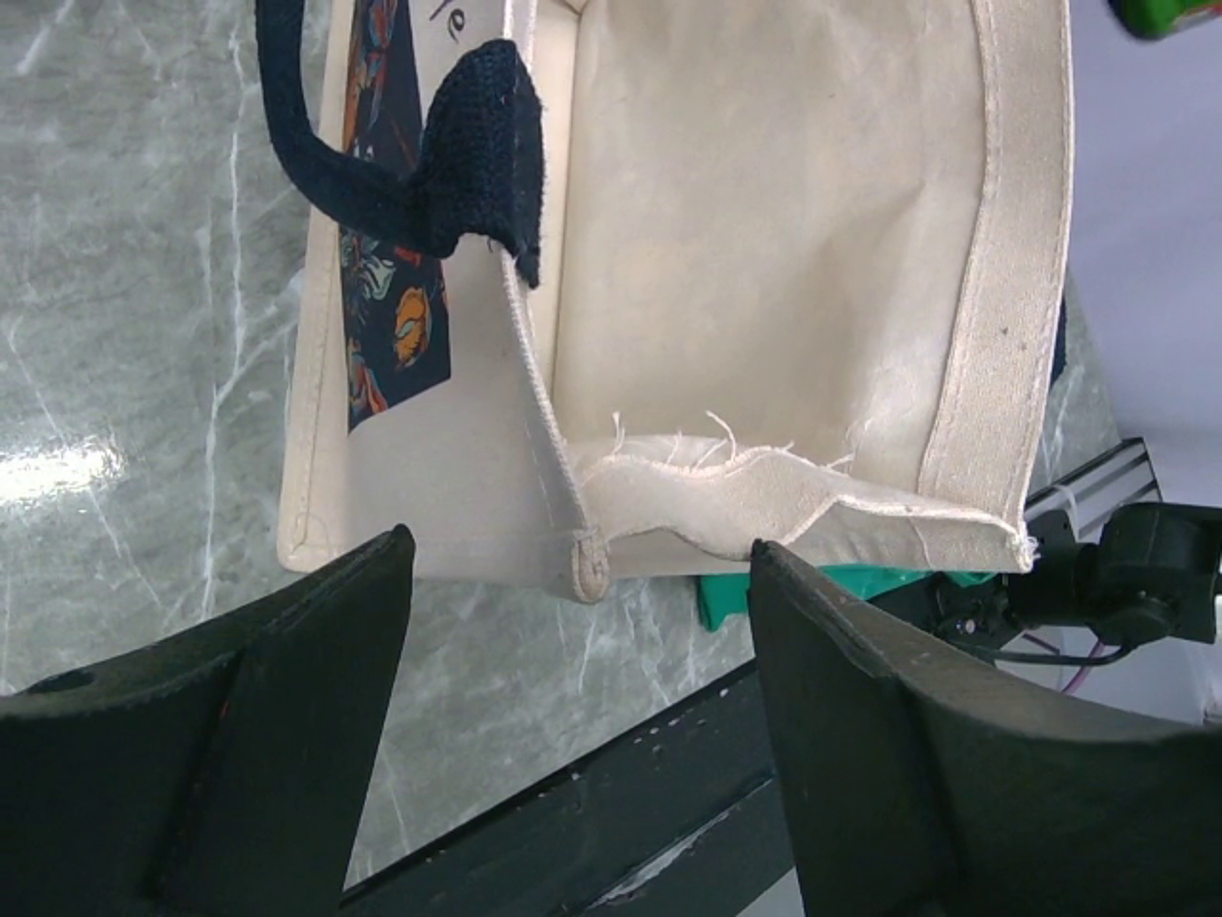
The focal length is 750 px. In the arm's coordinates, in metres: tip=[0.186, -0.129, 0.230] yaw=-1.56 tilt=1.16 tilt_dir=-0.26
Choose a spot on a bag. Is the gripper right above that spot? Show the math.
Bag: at (783, 333)
Going straight down, the gripper lands at: (337, 584)
Gap right in the image: about 0.124 m
Gap up in the image: about 0.095 m
Image right, in the arm's axes = (cos(yaw), sin(yaw)) = (cos(-1.56), sin(-1.56)) = (0.011, -1.000)
Image up, in the arm's axes = (-sin(yaw), cos(yaw)) = (1.000, 0.011)
Move = gap right * image right + gap up * image up = 0.124 * (0.011, -1.000) + 0.095 * (1.000, 0.011) = (0.096, -0.123) m
Target = tip + move = (0.186, -0.129) + (0.096, -0.123) = (0.282, -0.252) m
Distance to move = sqrt(0.096^2 + (-0.123)^2) = 0.156 m
Lined up (within 0.02 m)? 0.156 >= 0.02, so no
